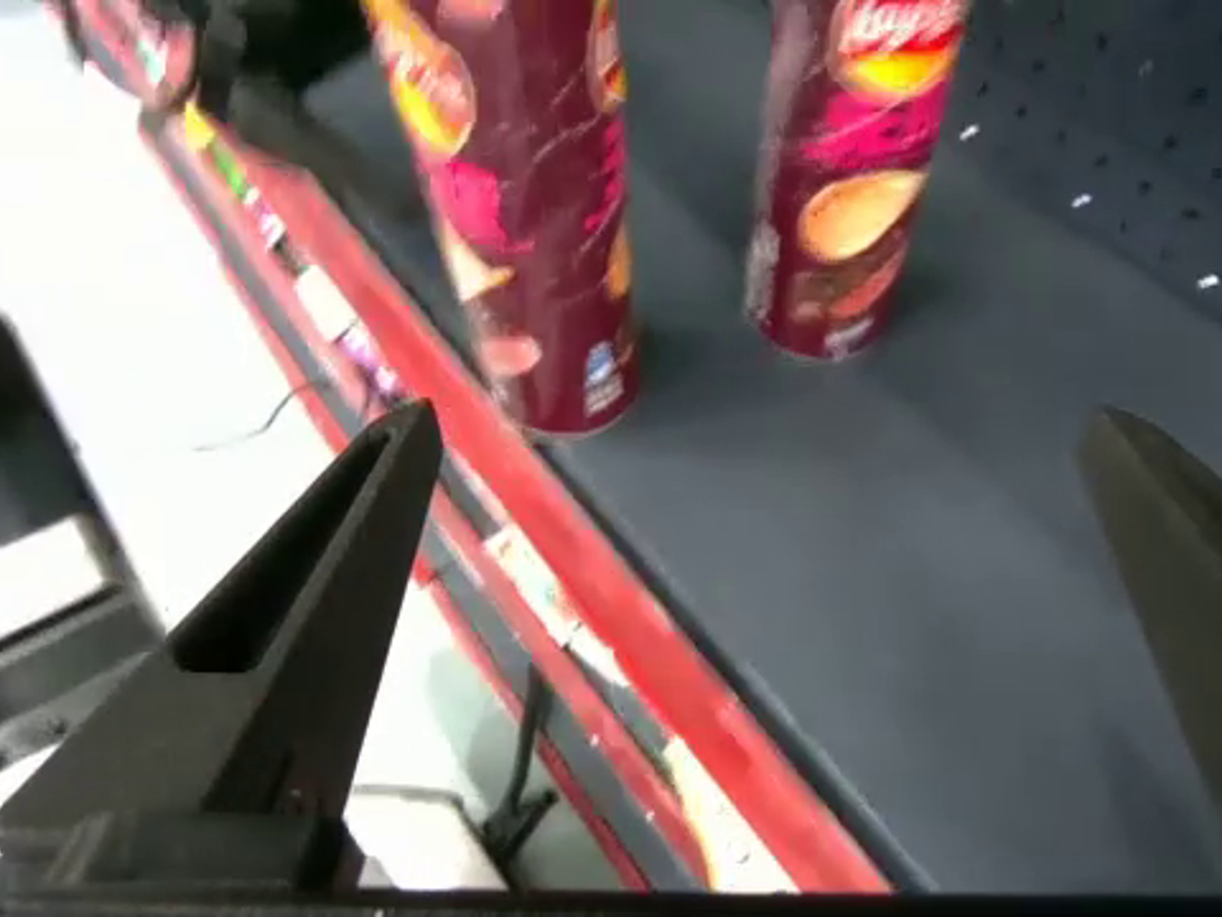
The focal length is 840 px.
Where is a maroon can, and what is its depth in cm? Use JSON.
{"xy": [861, 62], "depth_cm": 25.1}
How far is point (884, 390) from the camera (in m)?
0.351
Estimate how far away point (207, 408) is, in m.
1.406
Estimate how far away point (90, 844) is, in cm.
6.0
